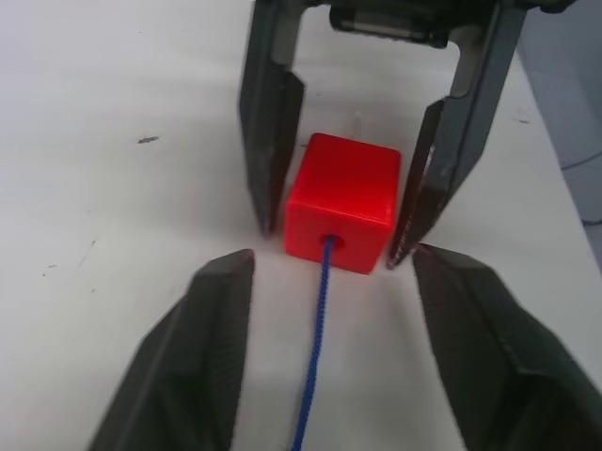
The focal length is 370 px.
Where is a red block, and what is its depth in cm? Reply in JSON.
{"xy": [343, 196], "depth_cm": 10.2}
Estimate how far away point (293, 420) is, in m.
0.093
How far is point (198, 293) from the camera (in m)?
0.068
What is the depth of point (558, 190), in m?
0.143
